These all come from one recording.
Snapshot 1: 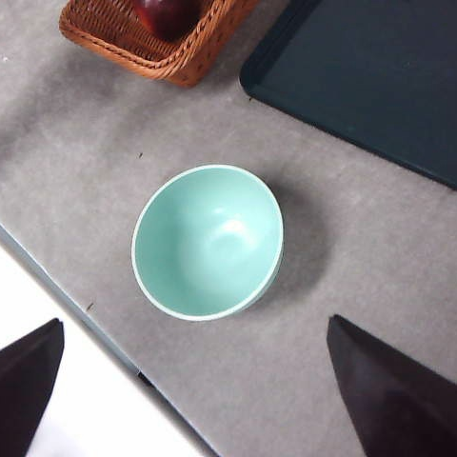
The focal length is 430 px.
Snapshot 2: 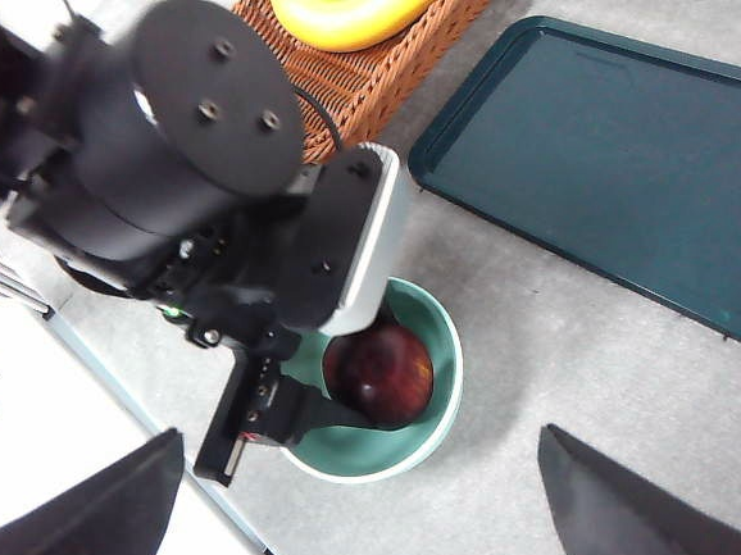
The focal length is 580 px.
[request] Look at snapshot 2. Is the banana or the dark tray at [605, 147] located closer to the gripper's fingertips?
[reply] the dark tray
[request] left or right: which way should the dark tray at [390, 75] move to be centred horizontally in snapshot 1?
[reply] left
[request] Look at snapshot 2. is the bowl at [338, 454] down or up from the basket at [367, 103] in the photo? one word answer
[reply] down
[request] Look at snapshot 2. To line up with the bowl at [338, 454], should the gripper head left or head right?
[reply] left
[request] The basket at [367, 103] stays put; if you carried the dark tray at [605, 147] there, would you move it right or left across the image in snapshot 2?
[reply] left
